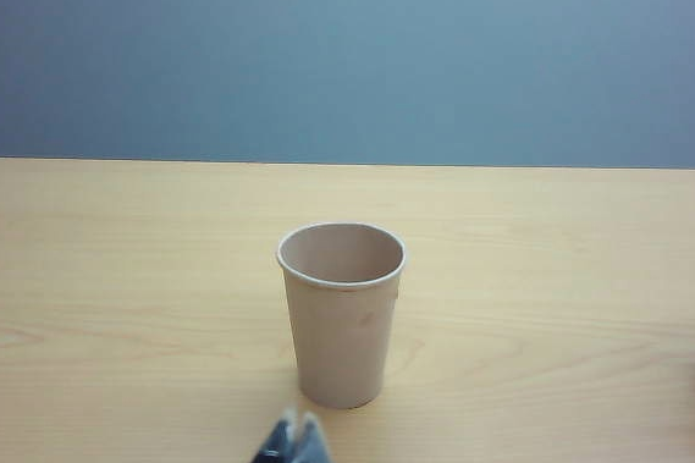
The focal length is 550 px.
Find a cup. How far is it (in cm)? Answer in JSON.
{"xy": [341, 313], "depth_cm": 28.7}
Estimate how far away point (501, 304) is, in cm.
43.2
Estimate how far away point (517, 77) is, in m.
0.677
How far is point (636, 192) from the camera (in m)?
0.650
